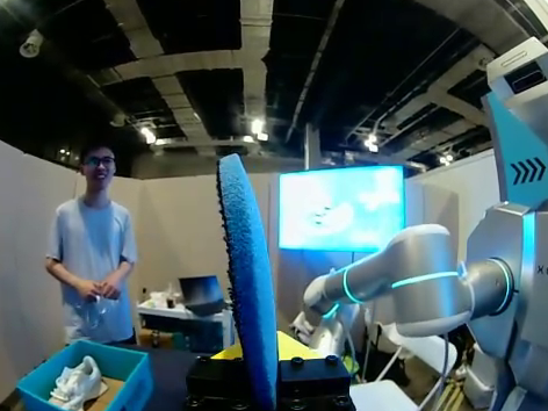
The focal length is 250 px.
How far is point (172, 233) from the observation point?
96.14 inches

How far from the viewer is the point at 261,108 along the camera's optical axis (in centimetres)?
528.5

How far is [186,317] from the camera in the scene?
1584 mm

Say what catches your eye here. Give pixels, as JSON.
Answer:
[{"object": "insole", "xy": [250, 291]}]

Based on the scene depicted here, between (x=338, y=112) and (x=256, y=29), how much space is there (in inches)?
108.18

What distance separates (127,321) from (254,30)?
13.043 ft

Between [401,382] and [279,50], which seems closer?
[401,382]

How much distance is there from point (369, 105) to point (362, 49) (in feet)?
5.35

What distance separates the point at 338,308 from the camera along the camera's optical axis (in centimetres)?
61.2

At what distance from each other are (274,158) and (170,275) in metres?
4.86

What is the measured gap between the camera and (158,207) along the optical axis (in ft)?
8.21

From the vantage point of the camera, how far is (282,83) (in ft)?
14.58

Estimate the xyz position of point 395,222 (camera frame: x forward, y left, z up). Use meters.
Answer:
(1.608, -0.869, -0.099)

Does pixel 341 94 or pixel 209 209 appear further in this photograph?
pixel 341 94

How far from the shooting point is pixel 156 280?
238.3cm

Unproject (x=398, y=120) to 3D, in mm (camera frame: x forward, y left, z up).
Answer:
(4944, -2860, 2063)

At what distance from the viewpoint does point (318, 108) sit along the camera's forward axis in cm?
514.9

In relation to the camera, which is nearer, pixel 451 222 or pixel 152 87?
pixel 451 222
